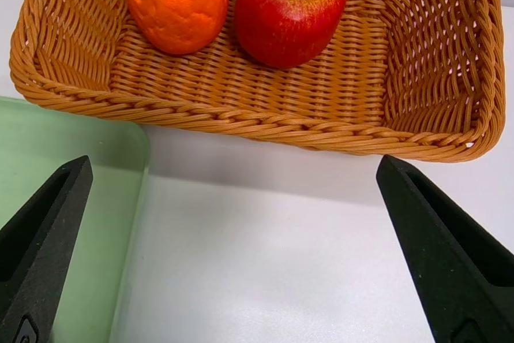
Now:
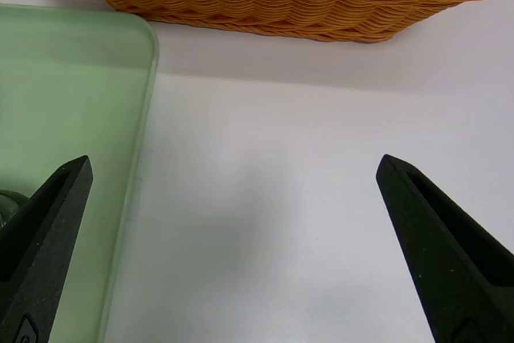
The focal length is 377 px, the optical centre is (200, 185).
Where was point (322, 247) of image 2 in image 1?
out of view
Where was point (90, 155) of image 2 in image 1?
[81, 264]
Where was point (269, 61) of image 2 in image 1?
[258, 167]
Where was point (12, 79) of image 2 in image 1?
[3, 179]
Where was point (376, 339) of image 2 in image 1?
out of view
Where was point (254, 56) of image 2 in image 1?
[244, 162]
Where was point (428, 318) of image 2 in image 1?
on the gripper
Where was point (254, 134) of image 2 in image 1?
[243, 246]
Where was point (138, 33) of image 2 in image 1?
[131, 135]
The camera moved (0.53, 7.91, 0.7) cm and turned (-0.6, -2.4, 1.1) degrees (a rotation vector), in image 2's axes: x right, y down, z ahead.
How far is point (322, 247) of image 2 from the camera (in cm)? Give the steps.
In image 1: out of view, so can't triangulate
Depth ≈ 24.8 cm
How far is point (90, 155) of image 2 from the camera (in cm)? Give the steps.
In image 1: (81, 264)
Lens distortion: small
With the camera's turn undone = (81, 264) rotated by (0.6, 2.4, -1.1) degrees = (100, 261)
Parallax in y = 261 − 155 = 106 px
Pixels from centre = 261 − 185 = 76 px
Depth = (focal length × move down − pixels from centre × move ahead) / parallax = (377 × 7.91 − 76 × 0.7) / 106 = (2982.07 − 53.2) / 106 = 2928.87 / 106 = 27.6 cm
